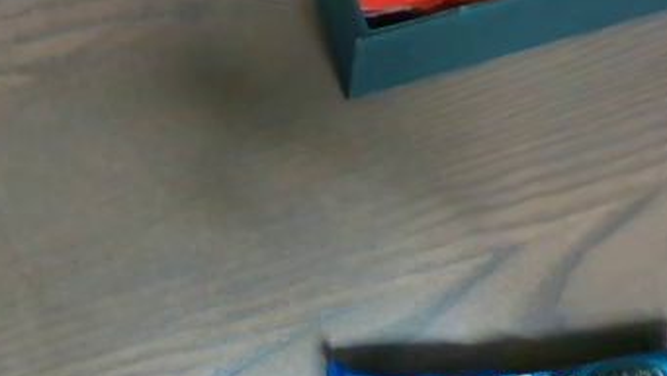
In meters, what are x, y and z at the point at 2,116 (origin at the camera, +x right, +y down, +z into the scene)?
(-0.181, -0.039, 0.339)

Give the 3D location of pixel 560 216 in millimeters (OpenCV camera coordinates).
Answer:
(118, 15, 338)

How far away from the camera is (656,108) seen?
35.1 centimetres

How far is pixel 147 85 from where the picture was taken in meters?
0.34

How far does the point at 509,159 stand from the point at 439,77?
58 millimetres

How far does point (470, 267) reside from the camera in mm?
332

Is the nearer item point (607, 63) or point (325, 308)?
point (325, 308)

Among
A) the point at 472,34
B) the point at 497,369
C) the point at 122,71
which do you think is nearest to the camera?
the point at 472,34

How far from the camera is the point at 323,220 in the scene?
13.14 inches

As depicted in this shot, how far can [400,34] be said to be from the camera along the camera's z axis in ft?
0.90

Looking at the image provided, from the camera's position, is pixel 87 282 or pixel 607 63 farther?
pixel 607 63

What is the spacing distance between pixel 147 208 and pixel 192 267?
4.0 centimetres

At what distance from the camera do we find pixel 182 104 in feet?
1.13

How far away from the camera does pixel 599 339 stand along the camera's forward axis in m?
0.33

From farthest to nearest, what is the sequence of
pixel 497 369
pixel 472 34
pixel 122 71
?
pixel 122 71 → pixel 497 369 → pixel 472 34

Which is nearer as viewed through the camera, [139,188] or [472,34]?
[472,34]

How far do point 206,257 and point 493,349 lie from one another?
0.508 feet

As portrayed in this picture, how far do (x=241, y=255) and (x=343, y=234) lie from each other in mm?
54

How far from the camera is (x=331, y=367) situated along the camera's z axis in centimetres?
30.5

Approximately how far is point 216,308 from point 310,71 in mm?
136

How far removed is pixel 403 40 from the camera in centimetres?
28.1

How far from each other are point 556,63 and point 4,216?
30.8 cm

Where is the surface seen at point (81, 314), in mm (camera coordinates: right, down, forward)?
(-132, 66, 320)
